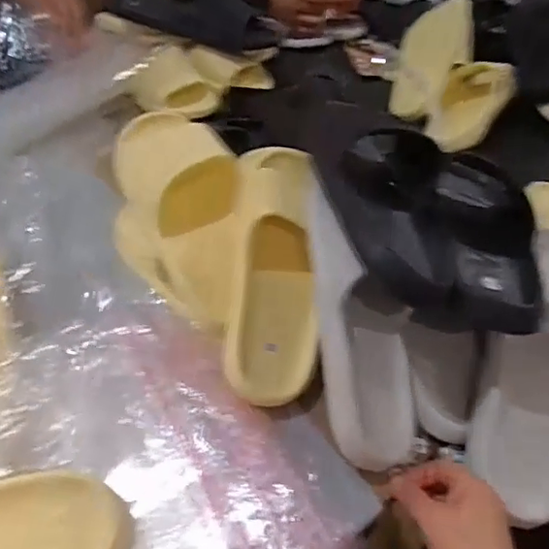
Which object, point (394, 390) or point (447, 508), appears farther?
point (394, 390)

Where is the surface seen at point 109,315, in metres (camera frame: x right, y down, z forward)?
(-0.136, 0.034, 0.473)

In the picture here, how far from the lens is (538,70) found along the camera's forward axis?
0.897 m

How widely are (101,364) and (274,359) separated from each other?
14.2cm

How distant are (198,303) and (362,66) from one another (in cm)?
70.9

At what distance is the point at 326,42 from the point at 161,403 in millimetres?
867

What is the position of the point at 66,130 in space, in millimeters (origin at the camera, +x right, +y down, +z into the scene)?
(-296, -205, 817)

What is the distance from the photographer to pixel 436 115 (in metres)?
0.859

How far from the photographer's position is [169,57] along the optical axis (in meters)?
0.877

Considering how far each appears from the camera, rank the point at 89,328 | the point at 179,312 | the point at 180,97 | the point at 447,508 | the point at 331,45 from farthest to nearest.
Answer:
1. the point at 331,45
2. the point at 180,97
3. the point at 179,312
4. the point at 89,328
5. the point at 447,508

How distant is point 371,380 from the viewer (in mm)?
467

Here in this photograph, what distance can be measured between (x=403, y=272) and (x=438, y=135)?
519 mm

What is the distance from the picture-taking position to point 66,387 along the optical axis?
45.2 cm

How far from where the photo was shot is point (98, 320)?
469 mm

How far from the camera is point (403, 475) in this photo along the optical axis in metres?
0.449

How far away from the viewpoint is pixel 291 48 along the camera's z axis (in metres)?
1.058

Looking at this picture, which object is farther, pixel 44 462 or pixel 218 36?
pixel 218 36

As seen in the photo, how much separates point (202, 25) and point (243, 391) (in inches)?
26.45

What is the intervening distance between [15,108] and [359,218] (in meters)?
0.579

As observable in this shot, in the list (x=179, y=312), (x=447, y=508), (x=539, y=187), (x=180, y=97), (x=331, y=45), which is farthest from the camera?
(x=331, y=45)

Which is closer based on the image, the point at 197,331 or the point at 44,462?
the point at 44,462

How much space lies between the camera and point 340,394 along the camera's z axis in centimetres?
43.8

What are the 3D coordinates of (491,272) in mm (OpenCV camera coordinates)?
(174, -2, 461)
